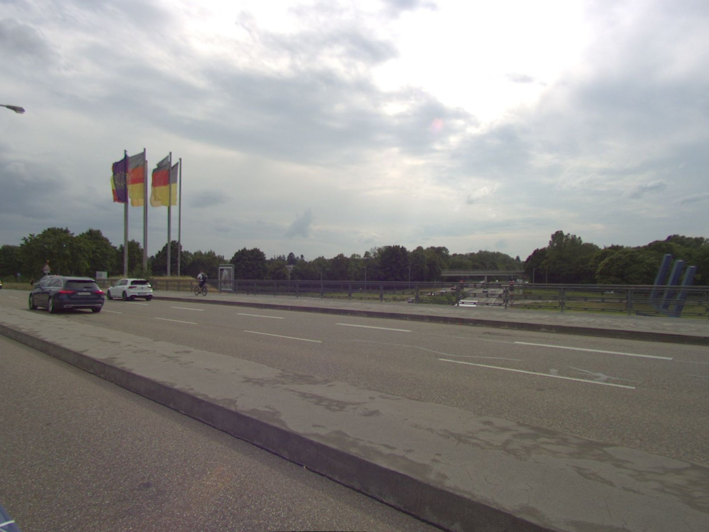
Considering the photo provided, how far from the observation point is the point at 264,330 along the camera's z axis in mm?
12912

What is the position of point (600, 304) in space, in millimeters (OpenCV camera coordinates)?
(9028, 1394, 17077)

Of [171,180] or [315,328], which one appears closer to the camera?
[315,328]

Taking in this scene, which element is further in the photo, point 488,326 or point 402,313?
point 402,313

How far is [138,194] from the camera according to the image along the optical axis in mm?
62416

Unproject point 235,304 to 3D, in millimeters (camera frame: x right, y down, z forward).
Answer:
(-6661, 2122, 24293)

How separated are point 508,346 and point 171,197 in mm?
67096

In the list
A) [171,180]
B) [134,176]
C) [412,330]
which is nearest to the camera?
[412,330]

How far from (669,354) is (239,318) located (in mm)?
13108

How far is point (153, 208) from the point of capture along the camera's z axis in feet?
229

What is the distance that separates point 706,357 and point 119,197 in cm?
6903

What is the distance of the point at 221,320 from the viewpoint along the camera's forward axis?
51.5 feet

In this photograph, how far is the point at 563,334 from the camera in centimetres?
1338

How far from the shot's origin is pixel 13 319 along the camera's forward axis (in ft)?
39.0

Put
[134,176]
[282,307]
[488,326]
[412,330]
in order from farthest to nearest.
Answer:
[134,176], [282,307], [488,326], [412,330]

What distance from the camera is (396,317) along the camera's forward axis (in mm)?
17359

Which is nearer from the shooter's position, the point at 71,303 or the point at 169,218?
the point at 71,303

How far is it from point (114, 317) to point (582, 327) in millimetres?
15910

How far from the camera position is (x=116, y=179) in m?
62.9

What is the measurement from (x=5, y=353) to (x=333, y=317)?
1177 cm

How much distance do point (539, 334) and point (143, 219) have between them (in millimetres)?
62024

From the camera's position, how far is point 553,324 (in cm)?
1408

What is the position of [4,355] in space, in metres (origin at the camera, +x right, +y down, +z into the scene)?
(-6.41, 1.59, 7.64)
